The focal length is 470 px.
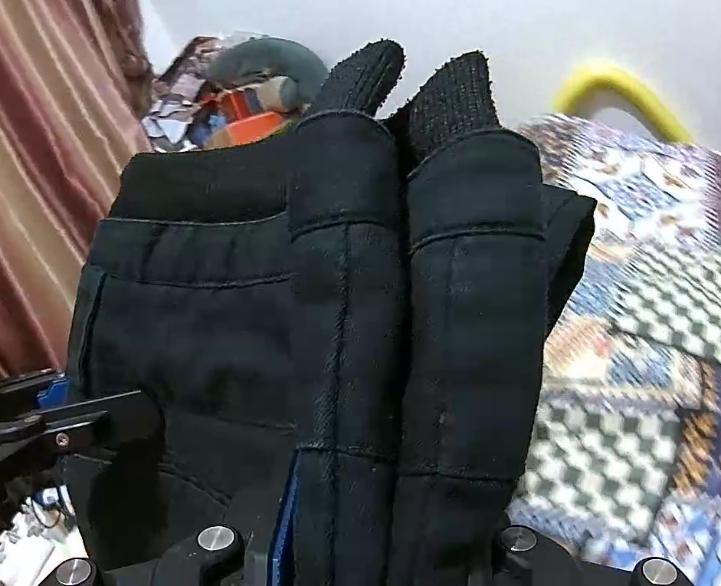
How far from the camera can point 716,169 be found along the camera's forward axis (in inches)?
18.64

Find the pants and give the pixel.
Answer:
(296, 302)

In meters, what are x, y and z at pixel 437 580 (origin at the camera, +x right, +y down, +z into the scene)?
(0.012, 0.045, 0.064)

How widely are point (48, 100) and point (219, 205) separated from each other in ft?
5.753

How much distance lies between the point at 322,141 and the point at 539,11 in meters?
1.390

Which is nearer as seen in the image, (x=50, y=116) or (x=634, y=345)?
(x=634, y=345)

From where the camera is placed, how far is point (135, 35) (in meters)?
1.681

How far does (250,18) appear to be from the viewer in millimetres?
1581

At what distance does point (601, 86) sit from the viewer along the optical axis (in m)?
1.131

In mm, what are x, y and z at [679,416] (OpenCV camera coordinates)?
(209, 76, 251)

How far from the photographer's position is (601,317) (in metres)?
0.320

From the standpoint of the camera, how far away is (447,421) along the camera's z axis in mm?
66

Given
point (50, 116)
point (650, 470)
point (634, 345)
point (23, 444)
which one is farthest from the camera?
point (50, 116)

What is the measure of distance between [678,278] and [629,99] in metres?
1.062

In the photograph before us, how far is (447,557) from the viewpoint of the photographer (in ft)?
0.211

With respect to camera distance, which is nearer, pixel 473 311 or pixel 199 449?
pixel 473 311

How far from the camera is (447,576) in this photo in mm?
65

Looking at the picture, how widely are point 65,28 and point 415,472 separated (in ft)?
6.699
